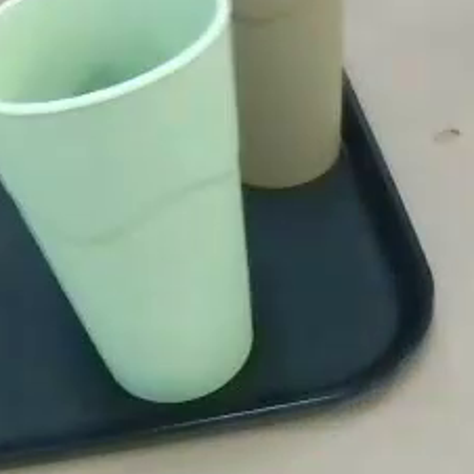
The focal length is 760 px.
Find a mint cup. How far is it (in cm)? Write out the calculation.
Position in the image: (91, 40)
Endpoints: (9, 192), (239, 176)
Apparent size = sqrt((239 - 9)^2 + (192 - 176)^2) = 231 px
Real size: about 7.4 cm
Depth = focal length * real size / apparent size = 760 * 7.4 / 231 = 24.3 cm
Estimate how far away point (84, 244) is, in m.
0.23
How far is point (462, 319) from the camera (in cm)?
32.7
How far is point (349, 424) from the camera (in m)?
0.30
